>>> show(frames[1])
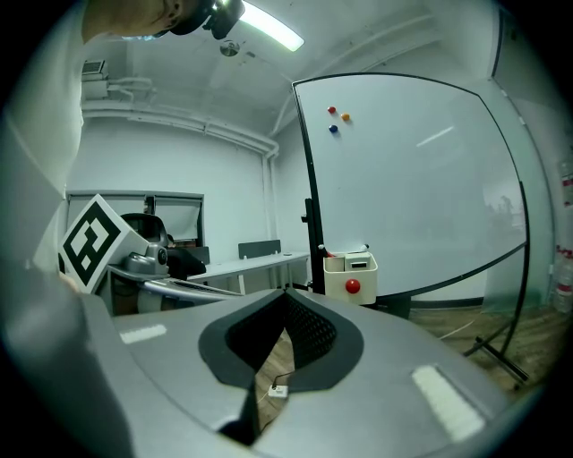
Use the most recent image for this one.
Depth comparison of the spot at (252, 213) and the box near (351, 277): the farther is the spot at (252, 213).
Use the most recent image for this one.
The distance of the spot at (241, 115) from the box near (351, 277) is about 292.1 centimetres.
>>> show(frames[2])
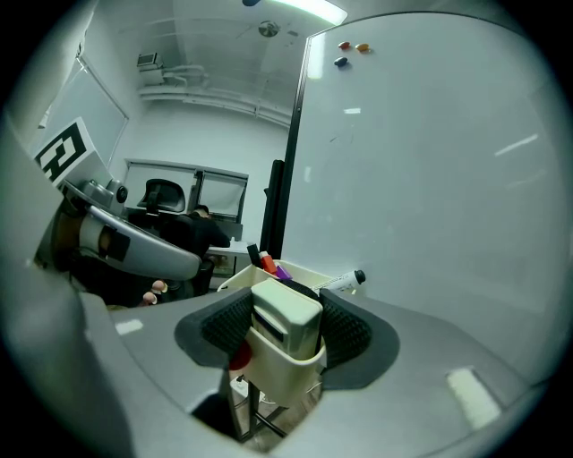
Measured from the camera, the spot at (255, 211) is 201.4 centimetres away.
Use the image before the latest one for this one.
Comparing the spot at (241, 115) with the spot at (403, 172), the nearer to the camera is the spot at (403, 172).
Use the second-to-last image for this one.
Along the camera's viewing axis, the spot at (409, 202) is 30.8 centimetres out.
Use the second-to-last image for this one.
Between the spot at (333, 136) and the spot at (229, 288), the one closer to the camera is the spot at (333, 136).
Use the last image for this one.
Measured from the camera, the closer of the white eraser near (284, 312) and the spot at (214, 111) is the white eraser near (284, 312).
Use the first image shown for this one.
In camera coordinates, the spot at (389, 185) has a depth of 32.8 centimetres.
